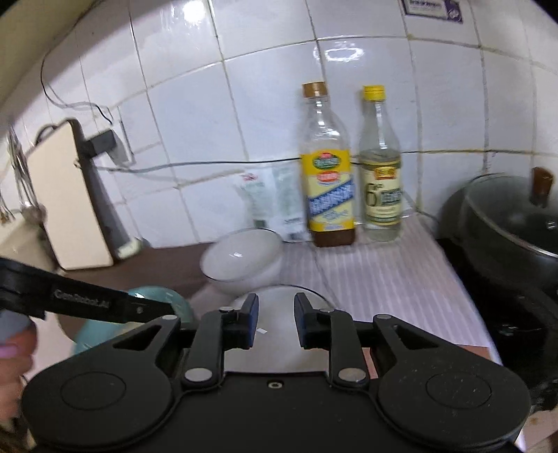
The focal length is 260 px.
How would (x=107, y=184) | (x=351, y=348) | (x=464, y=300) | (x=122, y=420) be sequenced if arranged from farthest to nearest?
(x=107, y=184)
(x=464, y=300)
(x=351, y=348)
(x=122, y=420)

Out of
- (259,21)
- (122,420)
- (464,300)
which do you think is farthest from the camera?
(259,21)

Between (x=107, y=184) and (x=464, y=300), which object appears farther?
(x=107, y=184)

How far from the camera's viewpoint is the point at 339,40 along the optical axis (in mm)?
306

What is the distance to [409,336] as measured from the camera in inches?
3.00

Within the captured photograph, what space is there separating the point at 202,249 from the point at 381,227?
13.47 inches

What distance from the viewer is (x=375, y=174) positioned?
359mm

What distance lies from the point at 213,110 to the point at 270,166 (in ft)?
0.457

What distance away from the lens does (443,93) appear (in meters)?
0.320

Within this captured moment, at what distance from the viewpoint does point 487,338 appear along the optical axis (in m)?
0.211

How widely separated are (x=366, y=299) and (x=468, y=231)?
177mm

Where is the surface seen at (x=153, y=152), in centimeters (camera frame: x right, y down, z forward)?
(-23.6, -17.3, 44.4)

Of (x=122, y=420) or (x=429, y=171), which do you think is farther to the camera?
(x=429, y=171)

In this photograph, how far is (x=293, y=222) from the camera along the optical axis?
1.436 ft

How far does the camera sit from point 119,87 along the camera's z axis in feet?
1.215

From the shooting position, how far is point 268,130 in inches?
15.99

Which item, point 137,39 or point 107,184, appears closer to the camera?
point 137,39

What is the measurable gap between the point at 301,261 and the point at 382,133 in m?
0.236

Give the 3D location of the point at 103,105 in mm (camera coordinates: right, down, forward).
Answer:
(-349, -276, 391)

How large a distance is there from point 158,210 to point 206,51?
338mm

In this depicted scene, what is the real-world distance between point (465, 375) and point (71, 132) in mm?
664

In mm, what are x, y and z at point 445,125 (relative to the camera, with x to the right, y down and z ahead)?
(298, -202, 351)

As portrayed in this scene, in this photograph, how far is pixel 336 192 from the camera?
37.9 centimetres
